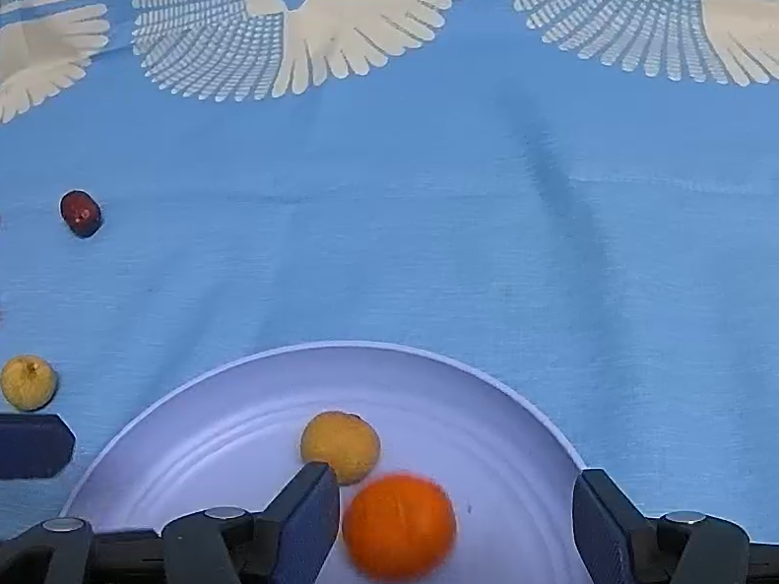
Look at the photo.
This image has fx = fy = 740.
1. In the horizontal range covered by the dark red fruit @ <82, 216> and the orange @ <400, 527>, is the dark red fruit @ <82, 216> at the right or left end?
left
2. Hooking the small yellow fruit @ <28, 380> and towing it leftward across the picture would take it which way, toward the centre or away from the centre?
away from the centre
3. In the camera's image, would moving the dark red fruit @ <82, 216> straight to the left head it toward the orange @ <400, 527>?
no
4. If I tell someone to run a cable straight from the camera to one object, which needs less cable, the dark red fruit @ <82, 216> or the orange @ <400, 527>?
the orange
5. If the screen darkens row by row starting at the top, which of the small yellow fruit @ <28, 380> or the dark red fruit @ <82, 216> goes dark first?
the dark red fruit
